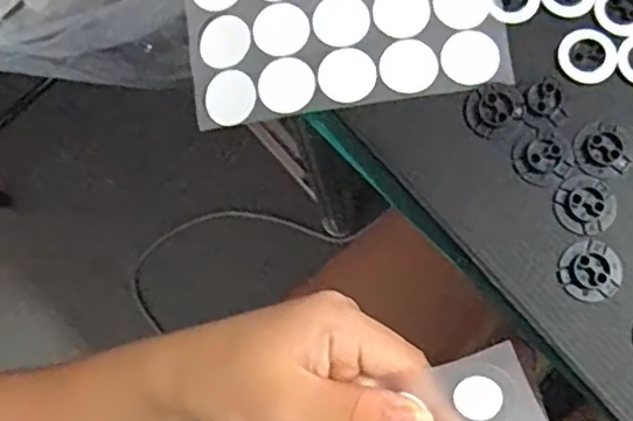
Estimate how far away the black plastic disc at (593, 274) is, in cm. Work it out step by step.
Edge pixels: (556, 270), (623, 270)
Actual size ~ 3.1 cm
Size in pixels = 623 - 556 = 67 px
Focal length ~ 680 px
Depth = focal length * actual size / size in pixels = 680 * 3.1 / 67 = 31.5 cm
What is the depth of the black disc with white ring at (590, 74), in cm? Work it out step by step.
Edge pixels: (556, 56), (617, 56)
Actual size ~ 3.0 cm
Size in pixels = 617 - 556 = 61 px
Depth = focal length * actual size / size in pixels = 680 * 3.0 / 61 = 33.4 cm
